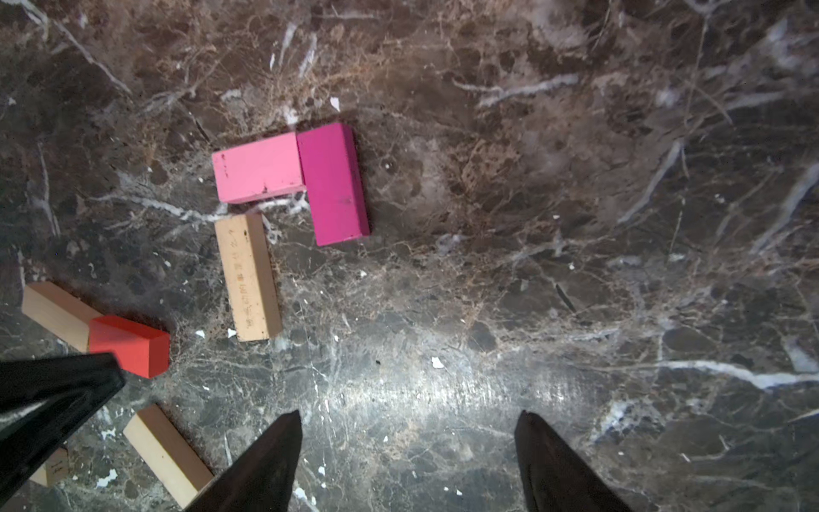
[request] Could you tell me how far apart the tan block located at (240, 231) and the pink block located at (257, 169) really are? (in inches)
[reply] Close to 1.5in.
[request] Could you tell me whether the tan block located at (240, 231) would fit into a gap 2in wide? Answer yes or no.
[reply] Yes.
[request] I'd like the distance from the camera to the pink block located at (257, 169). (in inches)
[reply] Around 6.8in.
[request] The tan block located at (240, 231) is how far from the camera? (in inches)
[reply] 7.1in or so.
